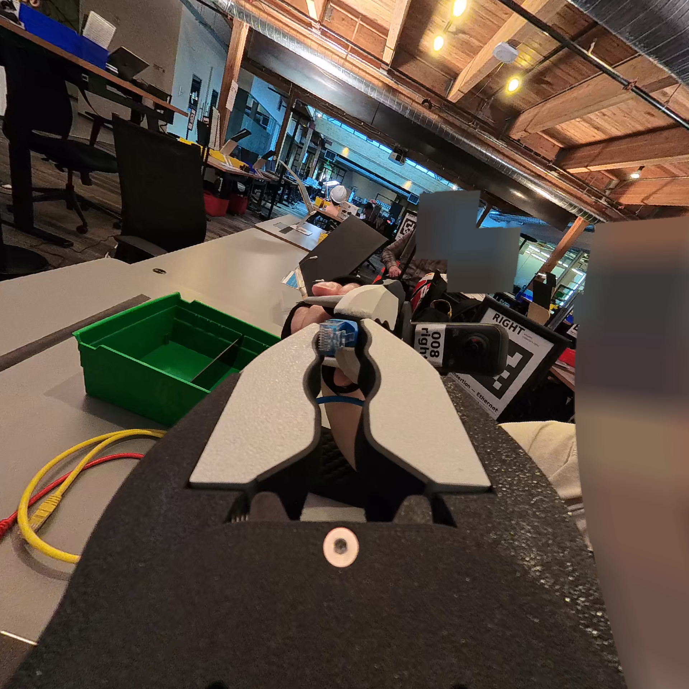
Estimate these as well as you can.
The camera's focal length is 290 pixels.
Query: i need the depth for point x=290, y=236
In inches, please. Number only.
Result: 80.4
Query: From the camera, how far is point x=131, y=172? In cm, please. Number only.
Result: 114.8
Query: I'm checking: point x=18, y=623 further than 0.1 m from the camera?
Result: Yes.
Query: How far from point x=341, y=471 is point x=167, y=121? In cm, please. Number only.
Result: 315.9
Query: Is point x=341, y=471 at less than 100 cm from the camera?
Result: Yes.
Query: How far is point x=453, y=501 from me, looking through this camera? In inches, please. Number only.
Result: 2.4
